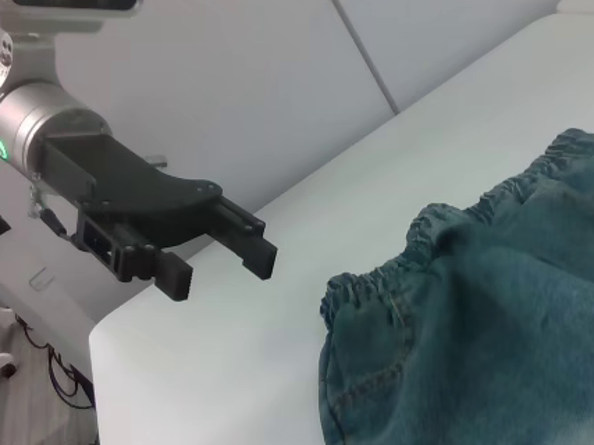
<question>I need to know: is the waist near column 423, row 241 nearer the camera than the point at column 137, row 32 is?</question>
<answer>yes</answer>
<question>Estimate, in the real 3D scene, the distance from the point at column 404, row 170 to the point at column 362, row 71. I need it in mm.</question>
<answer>169</answer>
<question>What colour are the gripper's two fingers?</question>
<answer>Black</answer>
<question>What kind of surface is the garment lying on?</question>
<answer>A smooth white tabletop</answer>
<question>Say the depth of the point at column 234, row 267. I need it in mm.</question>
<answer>843</answer>
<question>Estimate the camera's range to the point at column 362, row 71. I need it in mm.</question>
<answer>930</answer>
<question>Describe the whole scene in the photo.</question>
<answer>A piece of blue denim clothing with a gathered, elastic-looking edge lies on a white table. A robot gripper with two black fingers reaches in from the upper left. Behind the table is a pale grey panelled surface, and some dark cables lie on the floor at the lower left.</answer>
